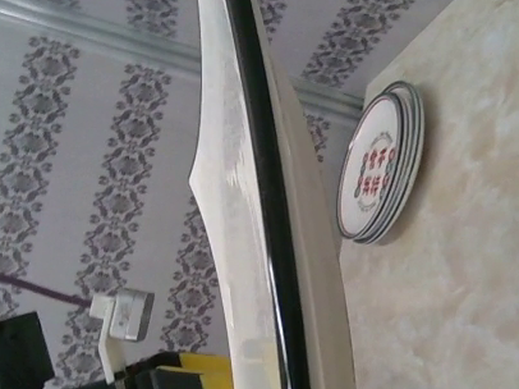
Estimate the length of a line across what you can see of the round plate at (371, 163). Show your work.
True size ≈ 17.5 cm
Edges: (356, 236), (384, 94)
Apparent size = √((384 − 356)² + (236 − 94)²) = 145 px
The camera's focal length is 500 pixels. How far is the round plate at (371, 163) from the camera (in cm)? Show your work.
Distance = focal length × true size ÷ apparent size = 500 × 17.5 ÷ 145 = 60.3 cm
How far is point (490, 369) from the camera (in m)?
0.381
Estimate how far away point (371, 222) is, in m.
0.563
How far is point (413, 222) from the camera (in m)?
0.555
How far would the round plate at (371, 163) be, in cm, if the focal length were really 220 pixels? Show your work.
Distance = focal length × true size ÷ apparent size = 220 × 17.5 ÷ 145 = 26.6 cm
